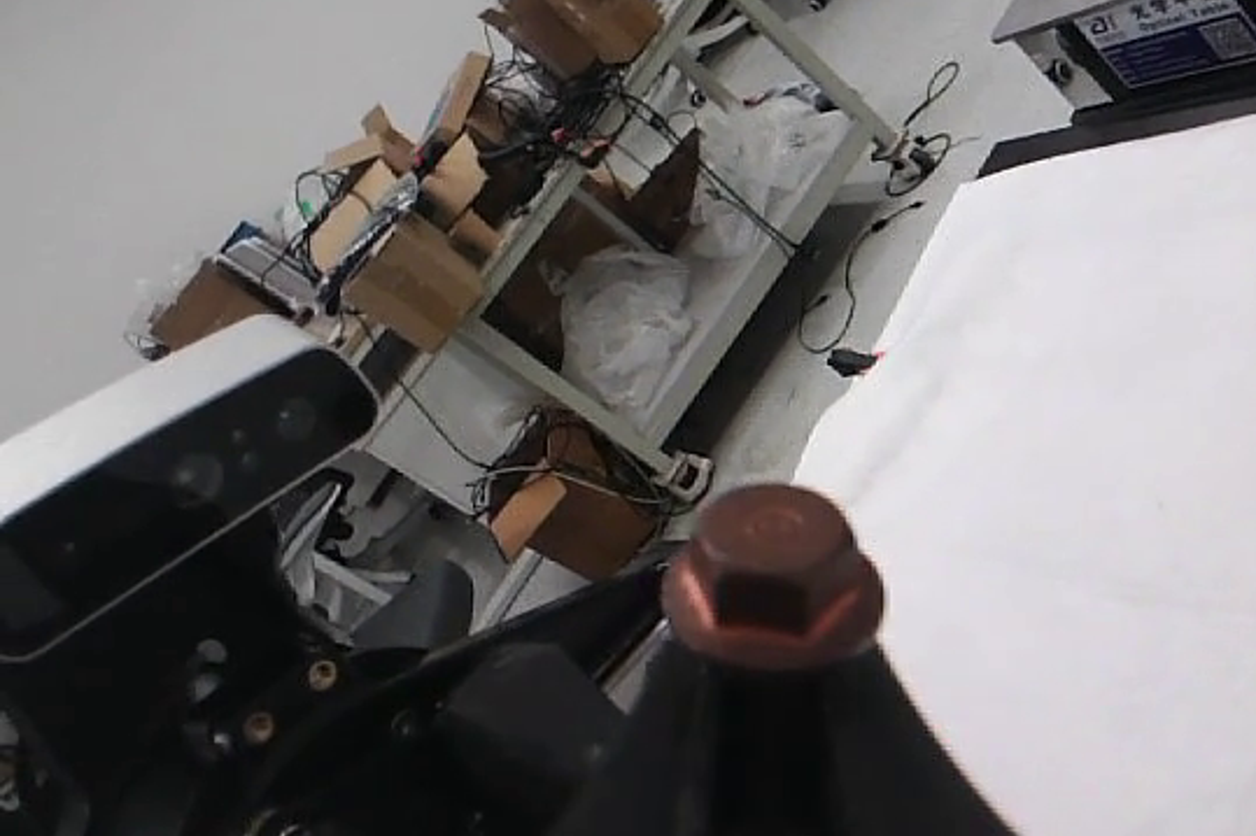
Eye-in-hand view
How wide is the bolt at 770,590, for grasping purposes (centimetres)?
1.9 centimetres.

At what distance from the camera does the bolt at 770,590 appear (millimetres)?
97 millimetres.

